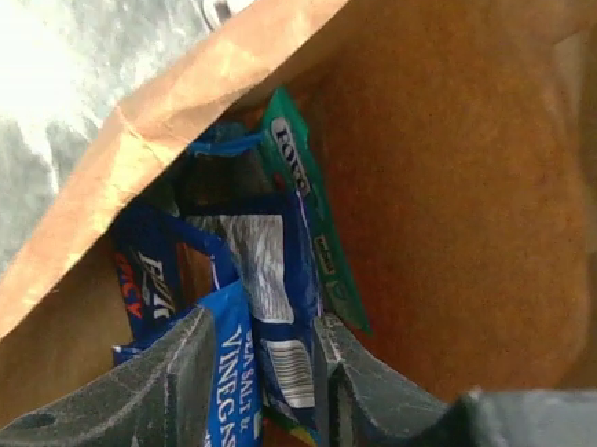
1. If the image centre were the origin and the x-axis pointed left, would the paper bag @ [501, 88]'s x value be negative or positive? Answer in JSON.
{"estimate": "negative"}
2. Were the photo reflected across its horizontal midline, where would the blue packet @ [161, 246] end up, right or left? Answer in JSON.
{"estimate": "left"}
